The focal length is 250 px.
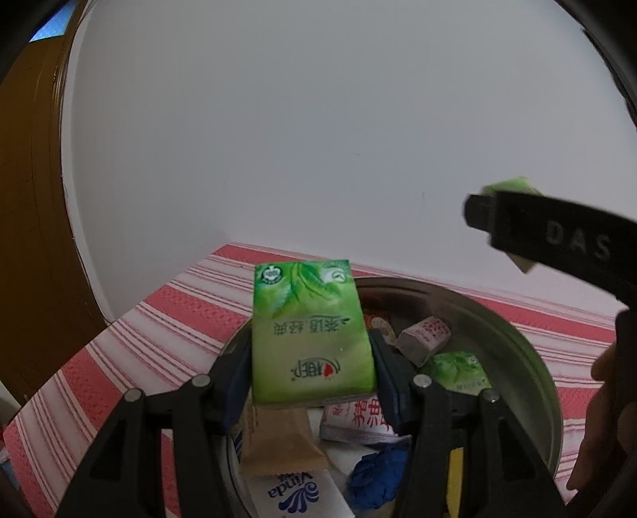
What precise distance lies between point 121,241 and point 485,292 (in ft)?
3.58

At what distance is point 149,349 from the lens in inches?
10.15

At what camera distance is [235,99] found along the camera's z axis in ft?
1.19

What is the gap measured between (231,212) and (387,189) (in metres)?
0.32

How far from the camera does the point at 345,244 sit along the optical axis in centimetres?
44.1

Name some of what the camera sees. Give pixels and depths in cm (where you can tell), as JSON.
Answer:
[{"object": "small red-speckled white wrapped block", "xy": [426, 335], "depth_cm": 21.9}, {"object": "crumpled blue wrapper", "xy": [378, 478]}, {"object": "red-and-white striped cloth", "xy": [159, 319], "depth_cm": 31.1}, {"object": "plain white wall", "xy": [319, 140], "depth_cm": 36.4}, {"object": "brown wooden door", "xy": [28, 239]}, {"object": "white Vinda tissue pack", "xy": [295, 494]}]

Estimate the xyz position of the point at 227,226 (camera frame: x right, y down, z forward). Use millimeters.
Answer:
(-193, -109, 505)

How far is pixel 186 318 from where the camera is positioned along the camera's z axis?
31.9 cm

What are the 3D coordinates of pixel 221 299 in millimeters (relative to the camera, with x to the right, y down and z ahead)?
(-148, 37, 366)

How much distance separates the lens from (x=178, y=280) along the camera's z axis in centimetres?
40.6

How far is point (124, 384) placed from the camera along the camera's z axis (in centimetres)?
20.2

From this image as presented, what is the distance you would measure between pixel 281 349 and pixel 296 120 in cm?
39.2

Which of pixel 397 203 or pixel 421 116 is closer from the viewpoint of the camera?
pixel 421 116

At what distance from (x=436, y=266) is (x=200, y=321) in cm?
39.5

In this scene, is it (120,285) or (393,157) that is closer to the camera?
(393,157)

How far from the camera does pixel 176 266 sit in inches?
24.71

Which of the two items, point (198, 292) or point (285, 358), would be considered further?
point (198, 292)

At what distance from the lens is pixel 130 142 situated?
0.48 metres
